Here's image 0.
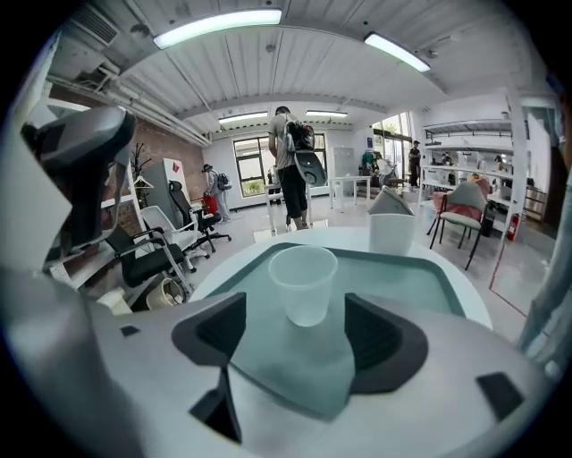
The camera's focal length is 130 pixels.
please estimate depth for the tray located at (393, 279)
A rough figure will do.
0.2 m
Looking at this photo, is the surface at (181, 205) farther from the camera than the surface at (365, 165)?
no
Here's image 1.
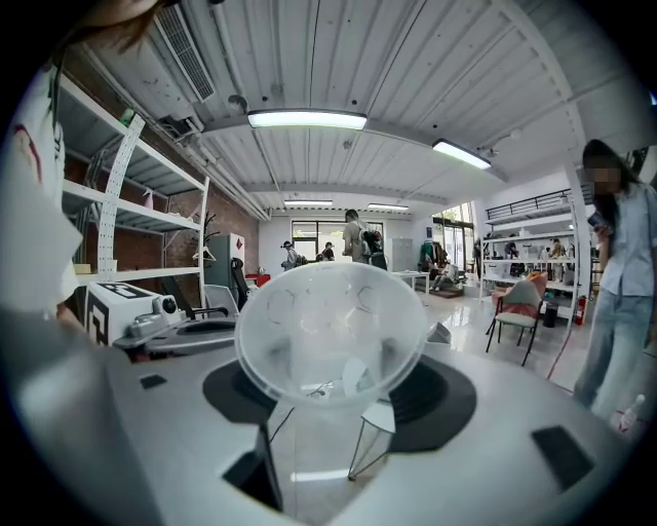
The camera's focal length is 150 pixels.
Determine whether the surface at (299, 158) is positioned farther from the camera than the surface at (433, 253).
no
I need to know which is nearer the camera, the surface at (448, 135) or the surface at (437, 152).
the surface at (448, 135)
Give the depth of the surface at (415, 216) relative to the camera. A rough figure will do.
5.4 m
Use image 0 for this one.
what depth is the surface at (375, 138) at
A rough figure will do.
4.8 m
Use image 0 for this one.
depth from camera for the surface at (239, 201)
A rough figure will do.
4.9 m
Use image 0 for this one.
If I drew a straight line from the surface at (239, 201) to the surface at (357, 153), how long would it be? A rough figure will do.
5.2 m
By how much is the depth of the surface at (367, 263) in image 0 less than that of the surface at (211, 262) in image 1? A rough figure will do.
1.8 m
